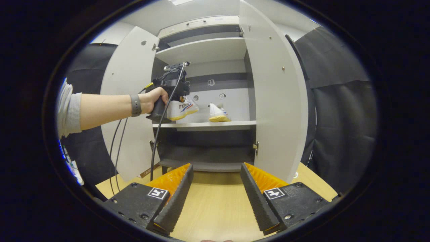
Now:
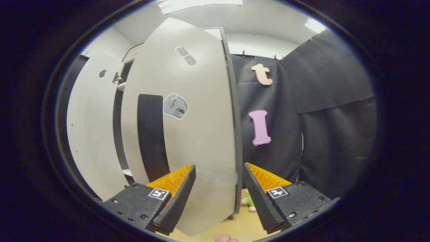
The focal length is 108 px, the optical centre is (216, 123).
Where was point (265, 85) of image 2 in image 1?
hidden
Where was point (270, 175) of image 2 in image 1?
on the gripper
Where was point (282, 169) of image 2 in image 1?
hidden
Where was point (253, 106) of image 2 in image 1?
hidden
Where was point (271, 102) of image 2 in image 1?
hidden
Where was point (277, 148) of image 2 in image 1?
hidden
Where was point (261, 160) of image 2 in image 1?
hidden
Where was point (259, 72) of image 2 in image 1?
hidden
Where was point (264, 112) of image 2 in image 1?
hidden
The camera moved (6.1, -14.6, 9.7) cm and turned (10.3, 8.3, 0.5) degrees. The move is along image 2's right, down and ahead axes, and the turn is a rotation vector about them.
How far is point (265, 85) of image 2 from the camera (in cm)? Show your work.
Same point in image 1: hidden, so can't triangulate
Depth by eye ≈ 83.6 cm
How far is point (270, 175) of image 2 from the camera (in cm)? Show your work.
Same point in image 1: it moves with the camera, so can't triangulate
Depth by eye ≈ 9.8 cm
